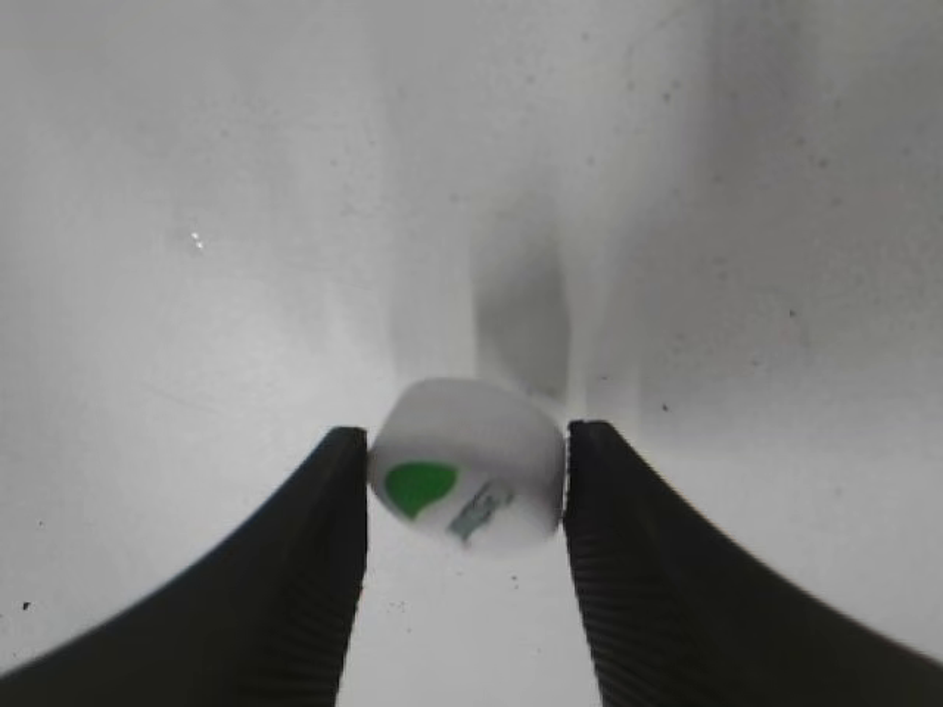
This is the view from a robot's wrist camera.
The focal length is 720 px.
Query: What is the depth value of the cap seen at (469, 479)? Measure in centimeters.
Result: 10.6 centimeters
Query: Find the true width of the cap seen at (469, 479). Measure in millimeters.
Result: 29 millimeters
